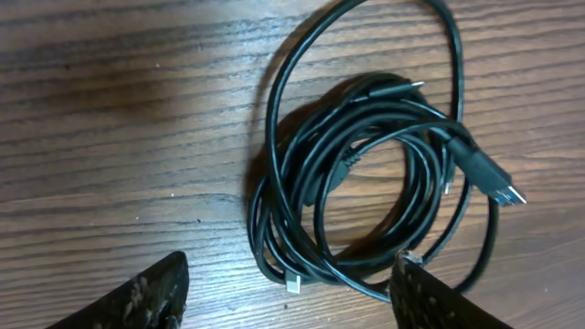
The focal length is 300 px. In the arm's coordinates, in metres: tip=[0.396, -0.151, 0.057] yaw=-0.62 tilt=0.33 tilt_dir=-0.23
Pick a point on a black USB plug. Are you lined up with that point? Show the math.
Black USB plug: at (486, 175)
Going straight down, the gripper lands at: (257, 197)
Offset right in the image ≈ 0.112 m
Offset up in the image ≈ 0.010 m
Image right, in the arm's axes = (cos(yaw), sin(yaw)) = (cos(-0.62), sin(-0.62)) = (0.814, -0.581)
Image up, in the arm's axes = (-sin(yaw), cos(yaw)) = (0.581, 0.814)
Move = offset right × image right + offset up × image up = 0.112 × (0.814, -0.581) + 0.010 × (0.581, 0.814) = (0.097, -0.057) m
Target = tip + move = (0.396, -0.151) + (0.097, -0.057) = (0.493, -0.208) m
Length of the move = √(0.097² + (-0.057)²) = 0.113 m
Lined up (within 0.02 m)? 0.113 ≥ 0.02, so no
